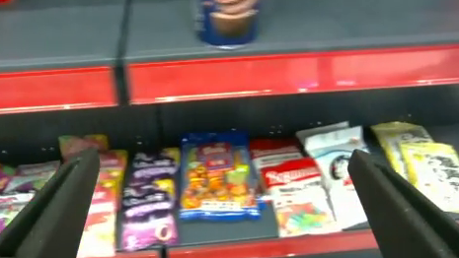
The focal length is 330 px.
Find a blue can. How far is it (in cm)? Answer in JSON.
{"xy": [227, 14], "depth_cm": 30.1}
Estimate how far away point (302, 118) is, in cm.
79.7
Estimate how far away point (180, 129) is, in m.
0.78
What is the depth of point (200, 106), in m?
0.74
